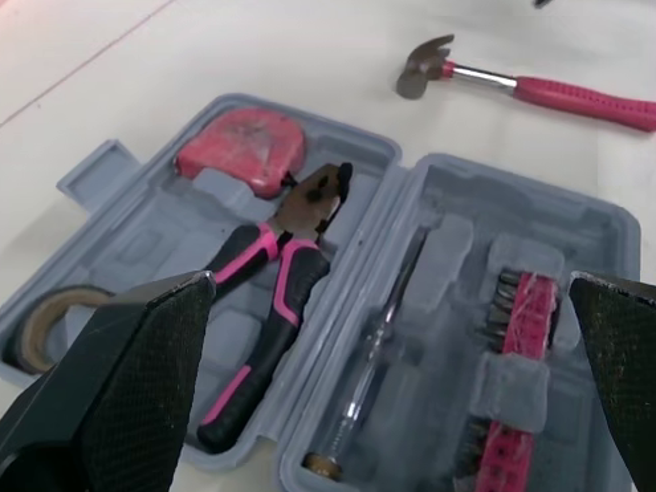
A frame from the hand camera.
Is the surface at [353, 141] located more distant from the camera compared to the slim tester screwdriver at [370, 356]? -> yes
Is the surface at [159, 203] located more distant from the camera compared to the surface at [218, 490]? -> yes
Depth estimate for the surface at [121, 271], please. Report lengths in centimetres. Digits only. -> 24
